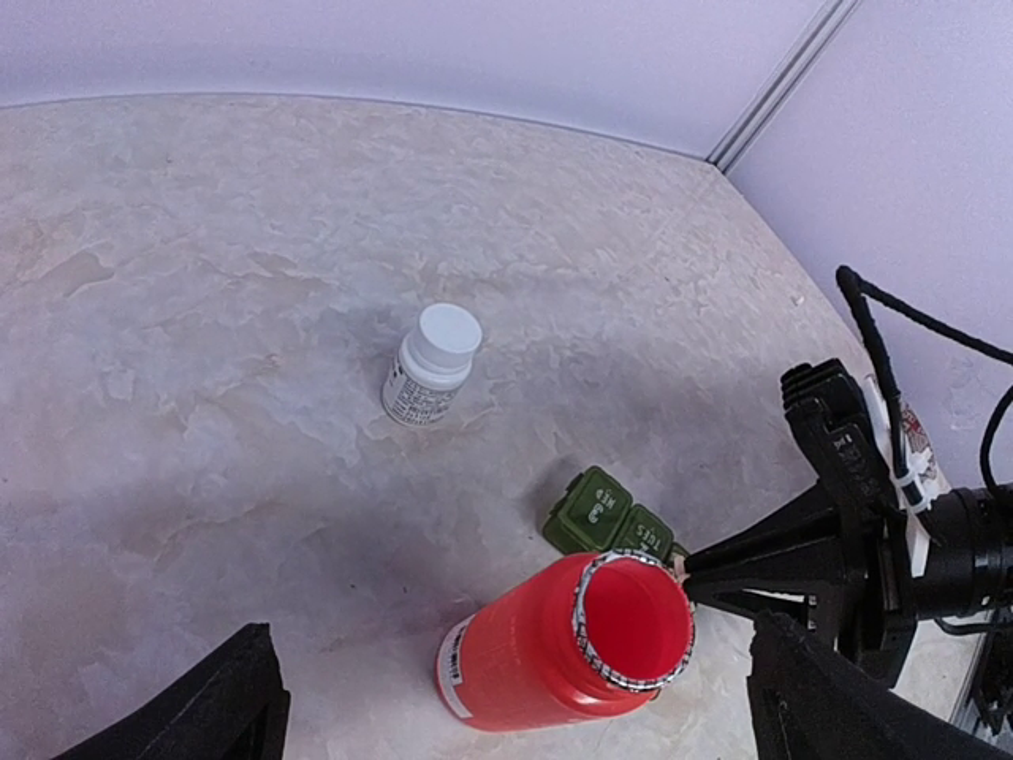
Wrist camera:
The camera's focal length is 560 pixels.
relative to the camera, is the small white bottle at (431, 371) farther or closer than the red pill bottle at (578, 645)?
farther
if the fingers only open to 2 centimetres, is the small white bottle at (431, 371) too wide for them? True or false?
true
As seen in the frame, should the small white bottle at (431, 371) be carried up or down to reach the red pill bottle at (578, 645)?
down
